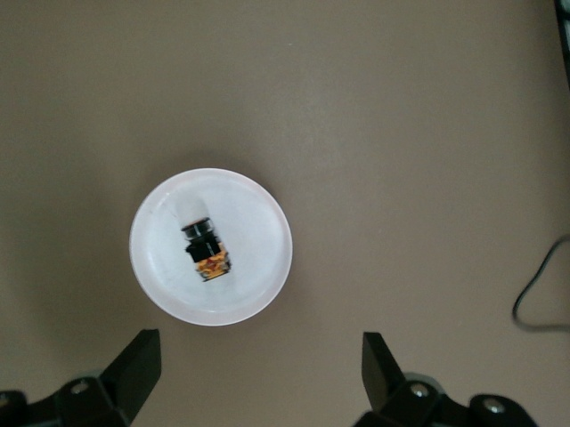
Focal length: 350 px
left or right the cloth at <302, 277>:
Can't see any cloth
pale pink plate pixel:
<257, 208>
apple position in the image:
Not in view
